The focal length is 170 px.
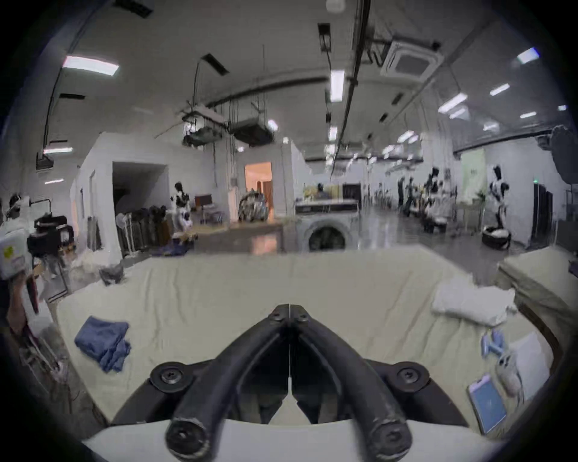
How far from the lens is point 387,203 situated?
21.337 ft

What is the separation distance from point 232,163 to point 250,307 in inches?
256.35

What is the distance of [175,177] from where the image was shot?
14.380ft

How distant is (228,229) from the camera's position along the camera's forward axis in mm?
1243

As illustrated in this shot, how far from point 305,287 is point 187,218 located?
3953 millimetres

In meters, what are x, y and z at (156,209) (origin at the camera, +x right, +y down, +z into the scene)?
(-3.666, -0.595, 3.786)

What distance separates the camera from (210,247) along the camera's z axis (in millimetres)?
1259

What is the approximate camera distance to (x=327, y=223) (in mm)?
1468

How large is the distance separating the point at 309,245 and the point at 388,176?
22.020ft

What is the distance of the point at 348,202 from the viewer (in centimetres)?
142.9

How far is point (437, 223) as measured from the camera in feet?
9.30

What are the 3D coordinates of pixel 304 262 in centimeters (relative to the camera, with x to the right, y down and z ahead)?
(8.5, 17.0, 91.7)

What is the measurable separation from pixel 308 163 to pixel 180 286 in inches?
280.79

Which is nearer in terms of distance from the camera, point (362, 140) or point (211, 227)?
point (211, 227)

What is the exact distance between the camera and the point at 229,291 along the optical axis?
25.65 inches

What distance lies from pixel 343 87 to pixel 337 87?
0.414 ft

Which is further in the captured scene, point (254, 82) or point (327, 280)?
point (254, 82)

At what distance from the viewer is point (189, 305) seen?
0.54 m

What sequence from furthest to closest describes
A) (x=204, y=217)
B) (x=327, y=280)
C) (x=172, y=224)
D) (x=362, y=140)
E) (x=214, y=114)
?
(x=362, y=140) → (x=204, y=217) → (x=172, y=224) → (x=214, y=114) → (x=327, y=280)

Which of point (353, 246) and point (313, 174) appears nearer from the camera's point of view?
point (353, 246)

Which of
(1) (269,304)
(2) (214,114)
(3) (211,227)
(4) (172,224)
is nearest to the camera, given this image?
(1) (269,304)

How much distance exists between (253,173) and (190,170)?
7.665 feet

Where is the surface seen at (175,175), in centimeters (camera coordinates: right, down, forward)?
(-351.3, -172.2, 434.2)
